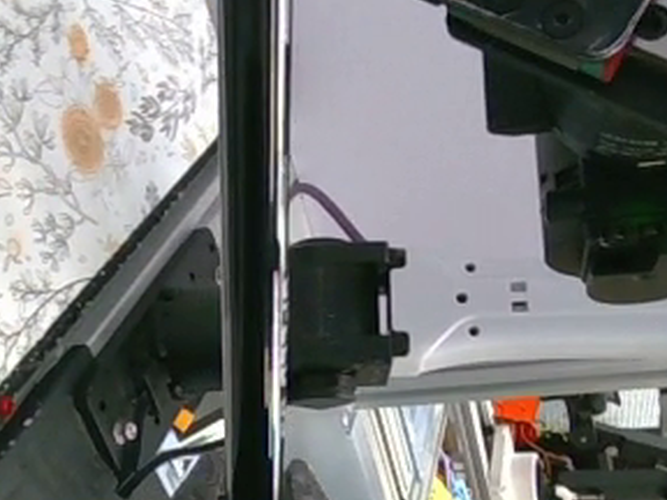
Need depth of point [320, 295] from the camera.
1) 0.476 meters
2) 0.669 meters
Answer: 1) 0.476 meters
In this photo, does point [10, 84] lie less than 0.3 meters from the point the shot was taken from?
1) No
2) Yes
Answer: 1) No
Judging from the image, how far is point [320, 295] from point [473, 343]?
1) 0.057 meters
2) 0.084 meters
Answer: 2) 0.084 meters
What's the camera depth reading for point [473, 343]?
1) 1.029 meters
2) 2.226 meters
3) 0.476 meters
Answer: 3) 0.476 meters
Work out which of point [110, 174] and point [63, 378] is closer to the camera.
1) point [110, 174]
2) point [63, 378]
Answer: 2) point [63, 378]
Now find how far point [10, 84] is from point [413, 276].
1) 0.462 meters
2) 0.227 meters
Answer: 2) 0.227 meters
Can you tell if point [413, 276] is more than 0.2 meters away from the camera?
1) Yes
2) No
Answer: 1) Yes
